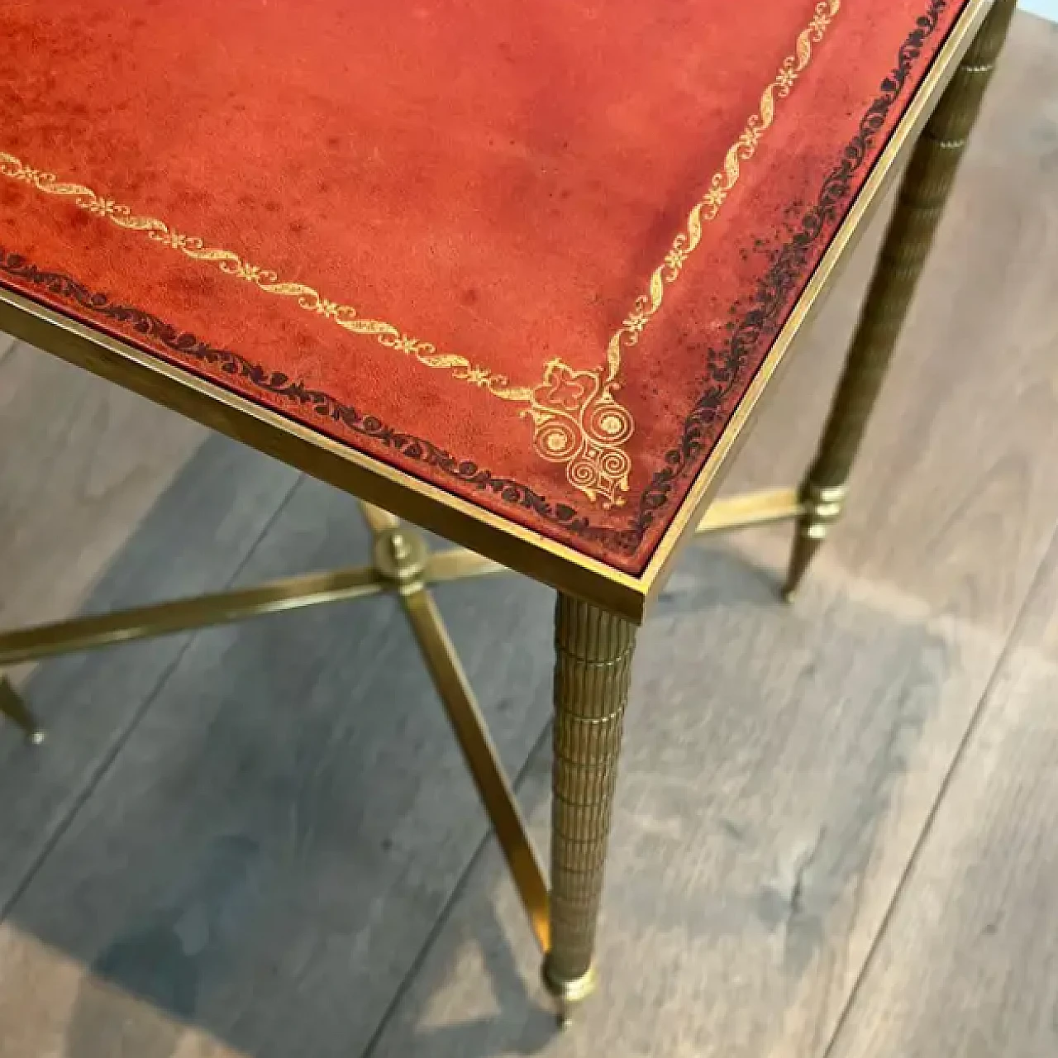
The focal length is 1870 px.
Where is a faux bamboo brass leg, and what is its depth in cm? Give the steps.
Pixel: (584, 785)
Endpoints: (565, 1020), (593, 607)
Size in the image = sqrt((593 - 565)**2 + (1020 - 607)**2) = 414 px
Actual size ~ 19.7 cm
Distance = focal length * actual size / size in the image = 1870 * 19.7 / 414 = 89.0 cm
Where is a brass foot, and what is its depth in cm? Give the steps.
Pixel: (812, 530)
Endpoints: (785, 600), (830, 486)
Size in the image = sqrt((830 - 785)**2 + (600 - 486)**2) = 123 px
Actual size ~ 8.4 cm
Distance = focal length * actual size / size in the image = 1870 * 8.4 / 123 = 127.7 cm
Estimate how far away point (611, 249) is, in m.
0.808
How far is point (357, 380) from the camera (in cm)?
77.8
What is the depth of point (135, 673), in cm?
134.8
